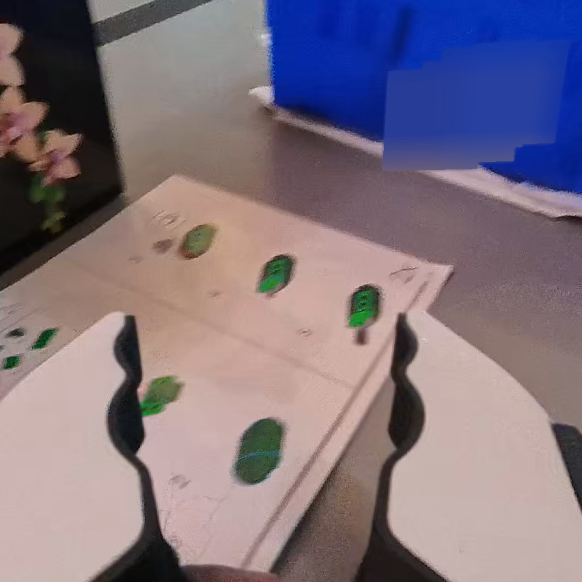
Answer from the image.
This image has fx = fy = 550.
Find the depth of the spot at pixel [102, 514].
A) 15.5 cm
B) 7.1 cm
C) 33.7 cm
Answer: B
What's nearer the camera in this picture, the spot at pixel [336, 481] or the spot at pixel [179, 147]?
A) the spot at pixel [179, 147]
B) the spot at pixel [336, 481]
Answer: B
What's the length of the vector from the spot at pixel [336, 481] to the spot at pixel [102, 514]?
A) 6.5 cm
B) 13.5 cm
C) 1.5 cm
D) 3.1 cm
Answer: B
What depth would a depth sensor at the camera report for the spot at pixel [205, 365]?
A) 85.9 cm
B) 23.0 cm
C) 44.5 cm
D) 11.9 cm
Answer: B
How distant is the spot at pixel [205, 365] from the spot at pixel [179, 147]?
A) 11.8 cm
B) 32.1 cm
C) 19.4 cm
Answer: C
